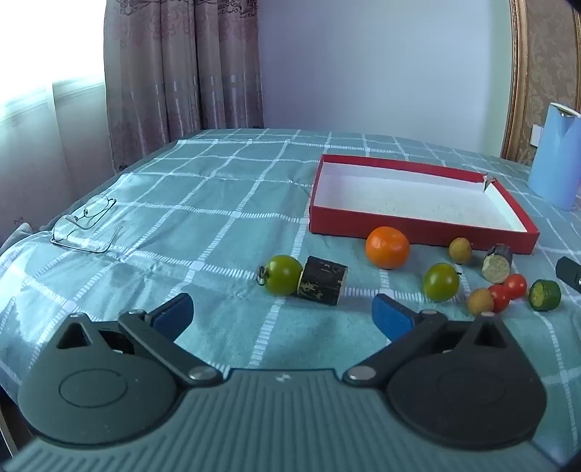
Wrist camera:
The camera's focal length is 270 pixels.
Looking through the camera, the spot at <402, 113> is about 1037 mm away.
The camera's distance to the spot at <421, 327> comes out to 81 mm.
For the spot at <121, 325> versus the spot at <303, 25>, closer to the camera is the spot at <121, 325>.
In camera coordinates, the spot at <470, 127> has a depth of 905 mm.
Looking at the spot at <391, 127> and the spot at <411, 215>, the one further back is the spot at <391, 127>.
